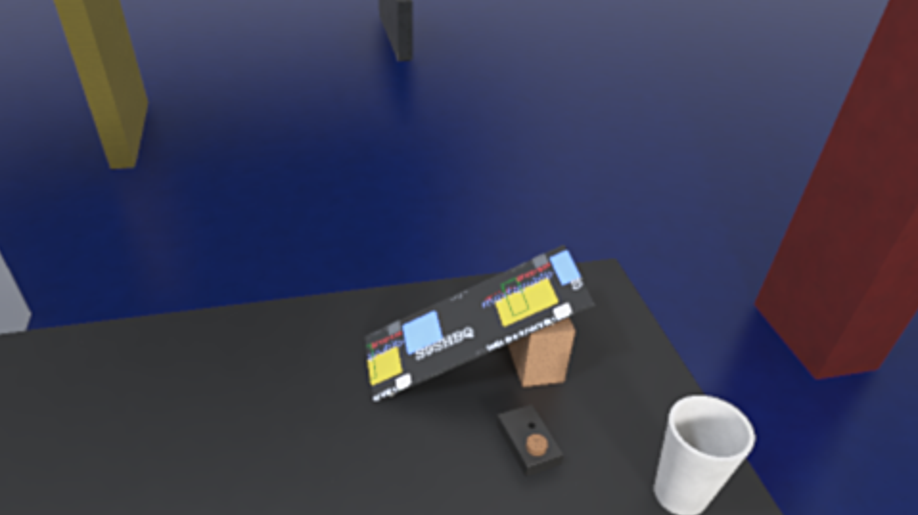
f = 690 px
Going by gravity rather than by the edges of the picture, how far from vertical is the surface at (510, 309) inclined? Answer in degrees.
64°
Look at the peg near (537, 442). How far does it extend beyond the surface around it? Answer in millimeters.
7 millimetres
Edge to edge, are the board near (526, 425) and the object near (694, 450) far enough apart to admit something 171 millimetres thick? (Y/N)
N
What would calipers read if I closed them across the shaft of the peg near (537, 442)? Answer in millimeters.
19 millimetres
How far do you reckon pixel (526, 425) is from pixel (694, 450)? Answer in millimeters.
166 millimetres
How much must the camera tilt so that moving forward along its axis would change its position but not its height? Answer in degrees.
38°
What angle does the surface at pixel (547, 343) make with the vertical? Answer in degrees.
1°
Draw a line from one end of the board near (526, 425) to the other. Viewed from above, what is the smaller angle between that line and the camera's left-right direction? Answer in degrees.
67°
